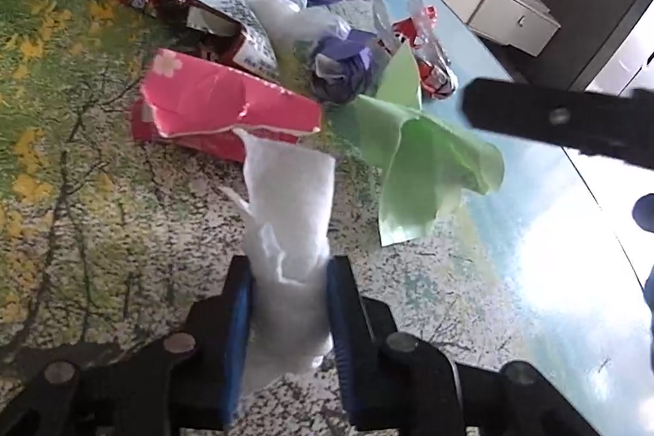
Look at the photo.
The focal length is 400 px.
To slide the pink packet located at x=193, y=102 away from the centre of the photo, which side of it should I push, left or right? Answer: Right
If the left half of the photo were blacked out, could you still see the pink packet located at x=193, y=102? Answer: No
